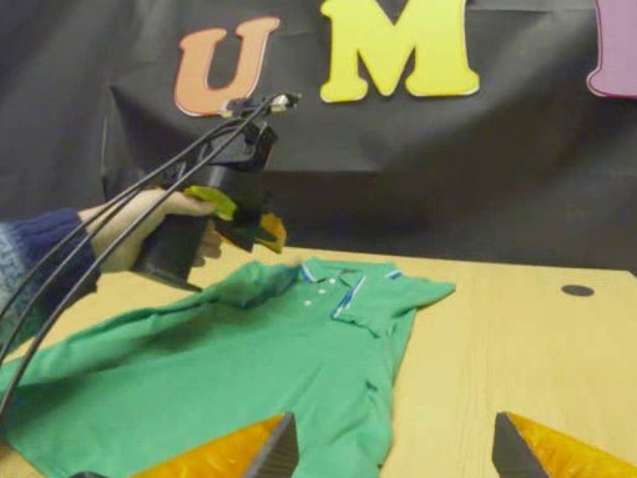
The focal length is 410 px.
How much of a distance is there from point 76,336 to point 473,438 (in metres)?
0.414

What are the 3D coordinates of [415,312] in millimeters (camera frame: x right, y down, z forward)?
(118, 103, 474)

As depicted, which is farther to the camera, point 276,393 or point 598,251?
point 598,251

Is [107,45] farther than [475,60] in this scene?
Yes

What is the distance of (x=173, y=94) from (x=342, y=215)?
0.620 meters

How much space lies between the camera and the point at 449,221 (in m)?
0.764

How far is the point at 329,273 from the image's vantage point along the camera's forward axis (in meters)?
0.637

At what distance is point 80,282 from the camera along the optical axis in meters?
0.258

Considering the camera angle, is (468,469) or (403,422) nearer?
(468,469)

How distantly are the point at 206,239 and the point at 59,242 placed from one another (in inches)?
5.95

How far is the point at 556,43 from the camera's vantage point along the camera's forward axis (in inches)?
21.57

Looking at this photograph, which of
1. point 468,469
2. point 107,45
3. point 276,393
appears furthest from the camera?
point 107,45

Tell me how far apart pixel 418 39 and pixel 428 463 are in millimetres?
797

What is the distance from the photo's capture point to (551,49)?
0.557 m

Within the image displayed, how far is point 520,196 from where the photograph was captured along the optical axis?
2.242 ft

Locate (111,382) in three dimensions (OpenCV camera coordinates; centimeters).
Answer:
(-19.5, 14.1, 30.5)

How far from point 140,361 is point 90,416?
10.4cm

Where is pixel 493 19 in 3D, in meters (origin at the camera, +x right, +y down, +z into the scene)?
(0.307, -0.487, 0.604)

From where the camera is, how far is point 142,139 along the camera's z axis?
3.486ft

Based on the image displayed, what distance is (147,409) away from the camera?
27.0cm

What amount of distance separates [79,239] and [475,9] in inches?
30.67

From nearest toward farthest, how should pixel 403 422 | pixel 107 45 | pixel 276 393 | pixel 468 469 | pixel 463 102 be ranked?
pixel 468 469 → pixel 403 422 → pixel 276 393 → pixel 463 102 → pixel 107 45

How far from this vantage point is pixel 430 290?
0.544m
